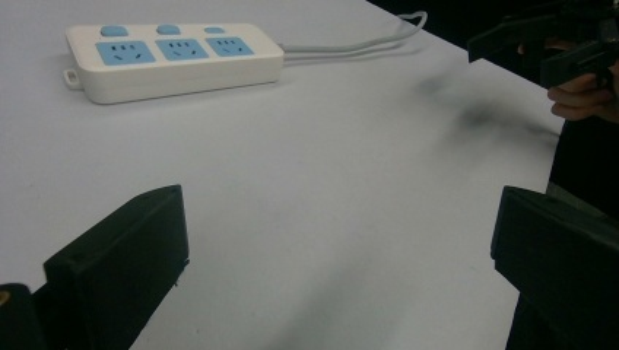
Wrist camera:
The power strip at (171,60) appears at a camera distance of 9.6 inches.
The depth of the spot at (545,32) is 12.0 inches.
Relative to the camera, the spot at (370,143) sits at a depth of 11.2 inches.
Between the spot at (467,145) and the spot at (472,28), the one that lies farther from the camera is the spot at (472,28).
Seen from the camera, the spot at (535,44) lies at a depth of 12.5 inches.
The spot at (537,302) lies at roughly 2.8 inches from the camera.
